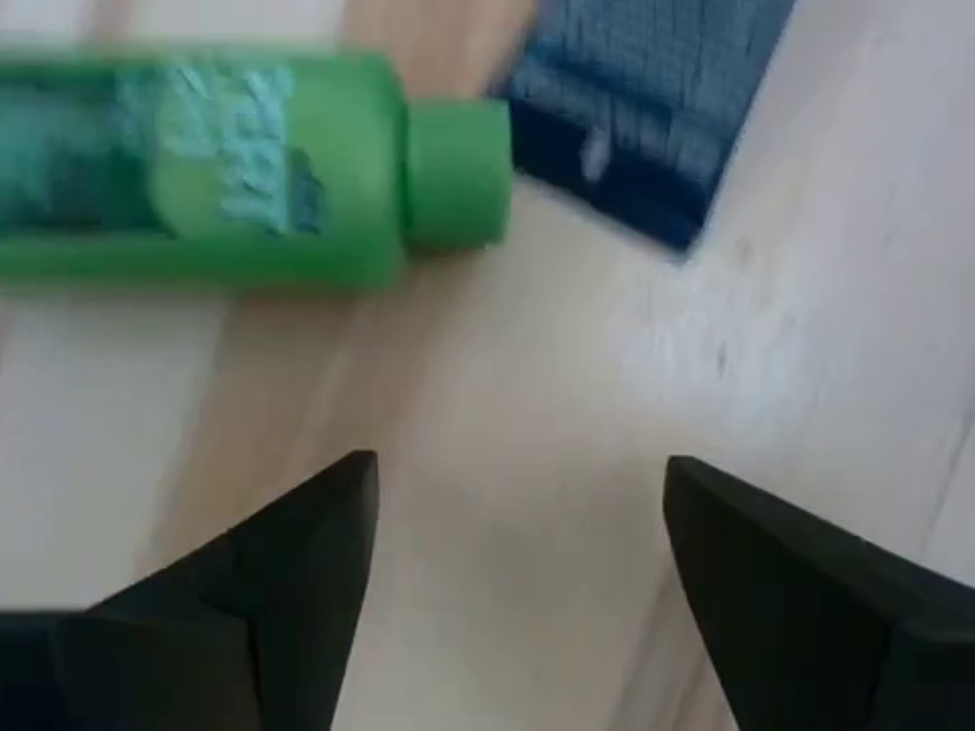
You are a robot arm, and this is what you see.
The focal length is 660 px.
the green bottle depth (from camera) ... 0.097 m
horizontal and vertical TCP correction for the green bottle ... 0.045 m to the left and 0.050 m up
